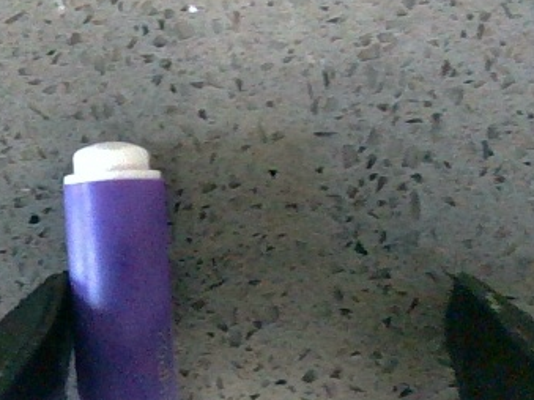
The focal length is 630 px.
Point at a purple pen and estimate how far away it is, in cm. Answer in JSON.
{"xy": [114, 194], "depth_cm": 9.1}
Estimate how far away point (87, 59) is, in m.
0.107
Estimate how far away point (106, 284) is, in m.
0.091
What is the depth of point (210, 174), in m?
0.105
